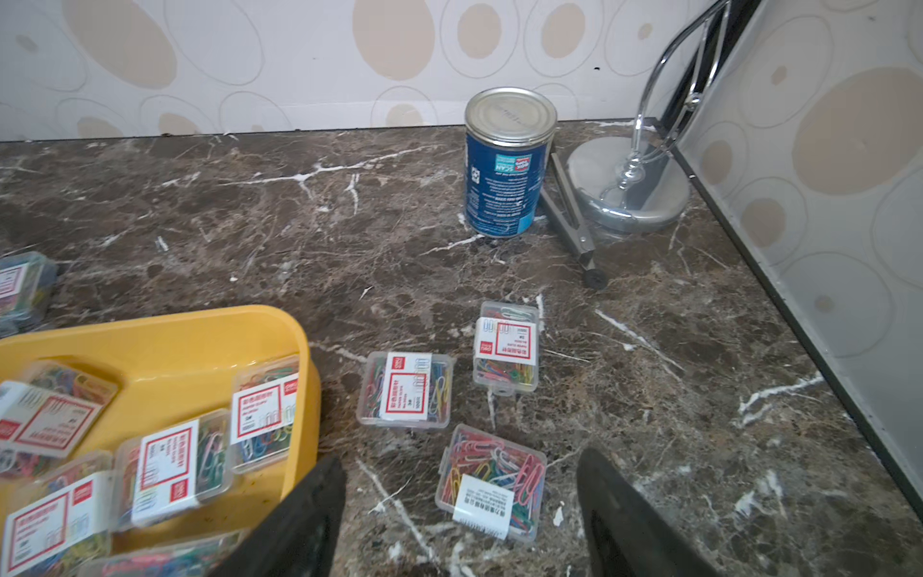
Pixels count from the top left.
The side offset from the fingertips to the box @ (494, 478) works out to 2.2 cm right.
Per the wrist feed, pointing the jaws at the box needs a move down.
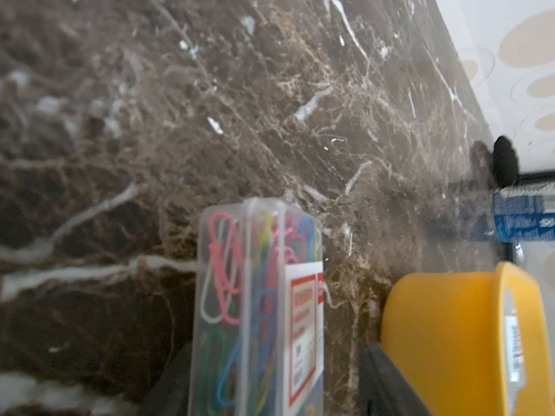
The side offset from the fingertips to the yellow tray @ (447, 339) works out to 8.4 cm right.
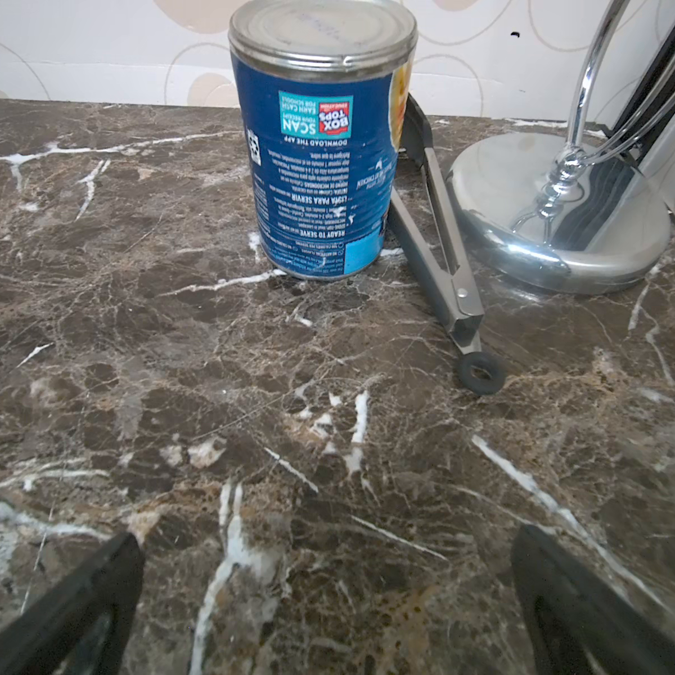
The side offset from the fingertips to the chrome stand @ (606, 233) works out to 17.4 cm right.
